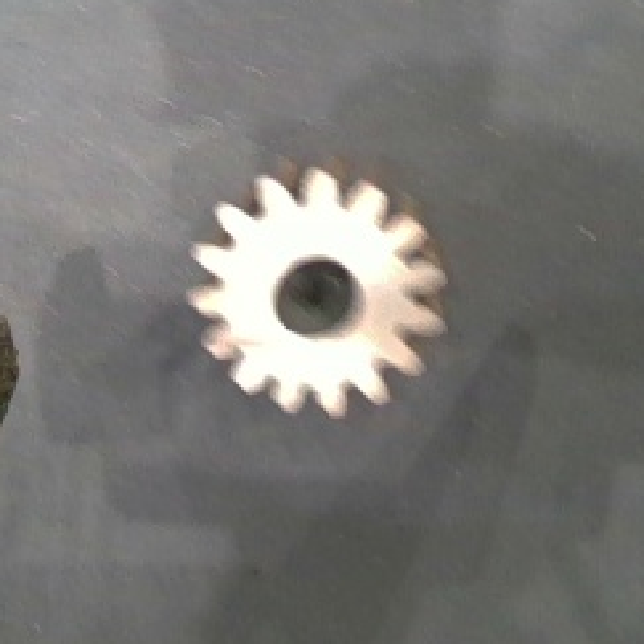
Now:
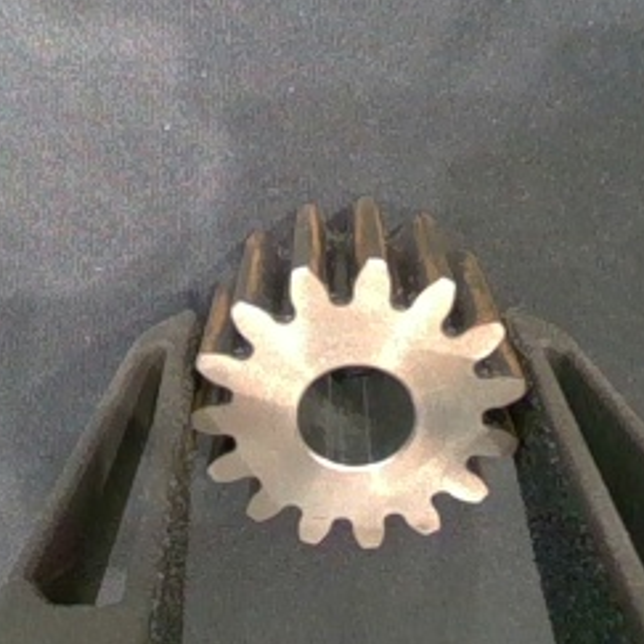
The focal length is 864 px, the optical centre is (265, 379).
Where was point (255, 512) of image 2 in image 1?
[246, 385]
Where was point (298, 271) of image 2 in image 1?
[268, 181]
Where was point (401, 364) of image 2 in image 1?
[347, 254]
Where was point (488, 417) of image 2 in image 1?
[419, 301]
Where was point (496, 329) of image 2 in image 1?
[416, 233]
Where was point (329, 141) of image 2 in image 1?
[300, 115]
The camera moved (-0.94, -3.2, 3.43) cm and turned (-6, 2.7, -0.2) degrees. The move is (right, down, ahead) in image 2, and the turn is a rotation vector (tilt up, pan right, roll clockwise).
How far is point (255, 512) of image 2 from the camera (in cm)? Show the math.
Match in image 1: (246, 385)
Lens distortion: small
Corrected for the turn = (246, 385) rotated by (6, -2.7, 0.2) degrees = (205, 294)
Disparity in y = 294 - 512 = -218 px
Pixels from centre = 294 - 379 = -85 px
Depth = (focal length · move down - pixels from centre · move ahead) / disparity = (864 · (-3.2) - (-85) · 3.43) / (-218) = (-2764.8 - (-291.55)) / (-218) = -2473.25 / (-218) = 11.3 cm
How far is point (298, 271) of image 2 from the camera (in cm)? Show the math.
Match in image 1: (268, 181)
Lens distortion: small
Corrected for the turn = (268, 181) rotated by (6, -2.7, 0.2) degrees = (228, 83)
Disparity in y = 83 - 271 = -188 px
Pixels from centre = 83 - 379 = -296 px
Depth = (focal length · move down - pixels from centre · move ahead) / disparity = (864 · (-3.2) - (-296) · 3.43) / (-188) = (-2764.8 - (-1015.28)) / (-188) = -1749.52 / (-188) = 9.3 cm
